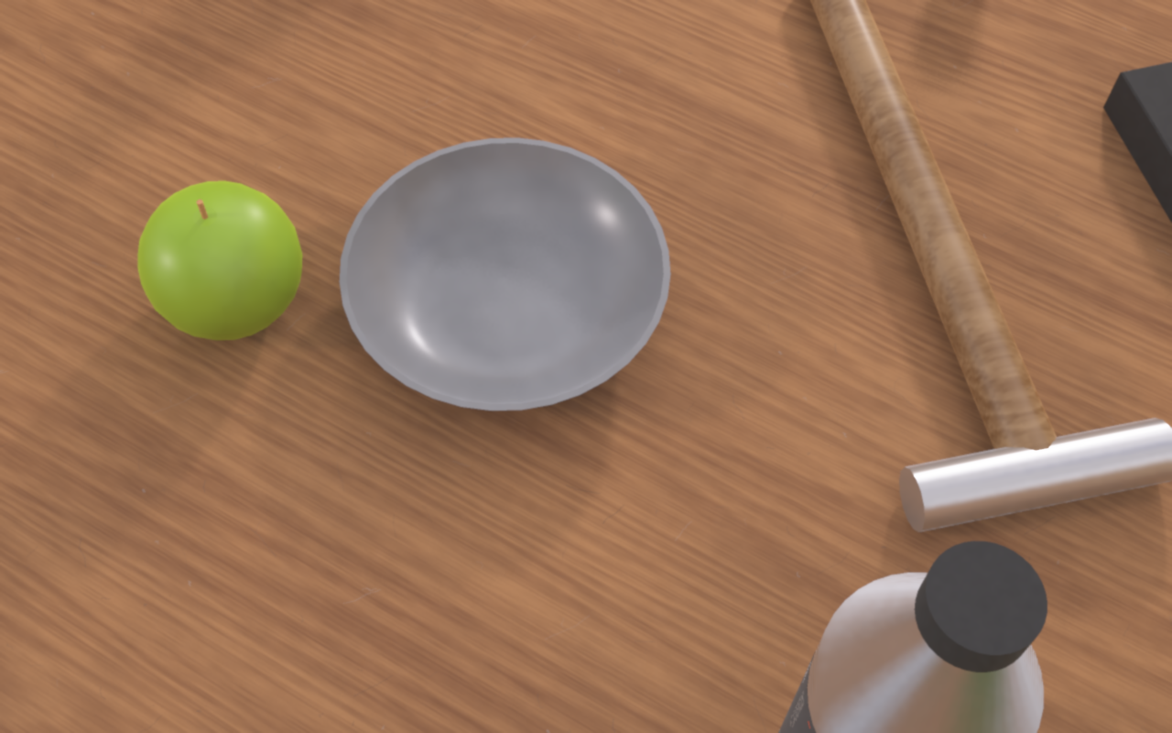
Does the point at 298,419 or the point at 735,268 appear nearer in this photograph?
the point at 298,419

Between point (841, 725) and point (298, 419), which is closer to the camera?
point (841, 725)

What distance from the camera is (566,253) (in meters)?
0.645

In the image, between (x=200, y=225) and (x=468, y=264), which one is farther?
(x=468, y=264)

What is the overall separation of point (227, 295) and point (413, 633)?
158 mm

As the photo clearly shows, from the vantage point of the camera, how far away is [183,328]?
594 mm

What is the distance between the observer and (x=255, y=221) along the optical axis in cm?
58.5

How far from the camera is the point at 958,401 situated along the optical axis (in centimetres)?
61.3

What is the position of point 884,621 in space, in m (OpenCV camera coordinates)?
(0.081, 0.069, 0.381)

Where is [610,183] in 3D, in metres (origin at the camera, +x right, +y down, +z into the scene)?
(0.011, -0.083, 0.637)

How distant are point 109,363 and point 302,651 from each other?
0.535ft

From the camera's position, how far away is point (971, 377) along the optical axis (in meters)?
0.601

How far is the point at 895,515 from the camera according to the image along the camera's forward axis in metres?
0.585

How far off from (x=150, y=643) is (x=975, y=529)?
335mm

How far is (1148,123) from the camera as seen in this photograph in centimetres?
66.3

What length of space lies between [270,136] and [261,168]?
2.0cm

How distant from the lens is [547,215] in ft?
2.135
